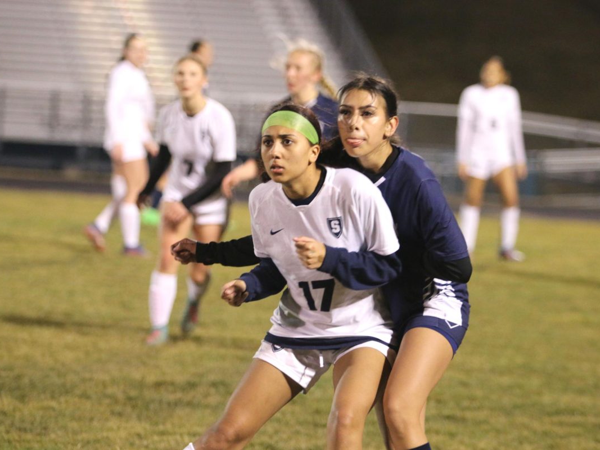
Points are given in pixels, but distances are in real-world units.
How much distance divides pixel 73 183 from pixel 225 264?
32331 mm

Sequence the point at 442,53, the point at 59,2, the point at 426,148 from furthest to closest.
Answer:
the point at 442,53 > the point at 59,2 > the point at 426,148

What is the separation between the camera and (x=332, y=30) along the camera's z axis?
5509 centimetres

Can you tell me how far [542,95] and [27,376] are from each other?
51.6 m

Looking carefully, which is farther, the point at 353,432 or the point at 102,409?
the point at 102,409

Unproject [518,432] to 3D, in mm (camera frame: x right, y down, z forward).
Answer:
(1136, 1076, 9599)

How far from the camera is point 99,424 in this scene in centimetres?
914

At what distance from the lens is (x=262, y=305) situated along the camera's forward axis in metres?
16.8

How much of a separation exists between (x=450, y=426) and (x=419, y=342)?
3.18 m

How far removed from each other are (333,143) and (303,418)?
3.16 meters

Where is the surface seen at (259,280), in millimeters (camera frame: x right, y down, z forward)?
(-152, 210, 6934)

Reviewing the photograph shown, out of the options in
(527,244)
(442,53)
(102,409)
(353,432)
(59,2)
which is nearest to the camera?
(353,432)

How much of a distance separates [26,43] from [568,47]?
22682mm

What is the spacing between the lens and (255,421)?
258 inches

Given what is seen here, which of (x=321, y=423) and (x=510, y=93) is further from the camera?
(x=510, y=93)

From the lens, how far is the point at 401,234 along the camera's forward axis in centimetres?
696

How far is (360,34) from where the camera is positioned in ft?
213

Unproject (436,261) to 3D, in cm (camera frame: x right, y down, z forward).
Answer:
(50, 13, 678)

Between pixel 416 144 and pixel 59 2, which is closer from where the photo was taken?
pixel 416 144

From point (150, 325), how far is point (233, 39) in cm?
3949

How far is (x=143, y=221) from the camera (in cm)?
2788

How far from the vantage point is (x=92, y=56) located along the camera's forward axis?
50.1 meters

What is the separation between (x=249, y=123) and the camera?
44.8 metres
